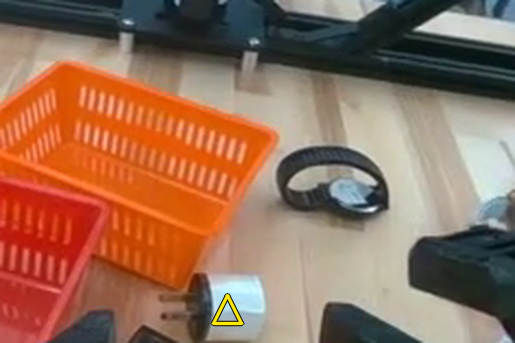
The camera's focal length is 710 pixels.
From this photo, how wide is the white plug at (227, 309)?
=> 3.4 centimeters
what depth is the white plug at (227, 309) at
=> 35.2 centimeters
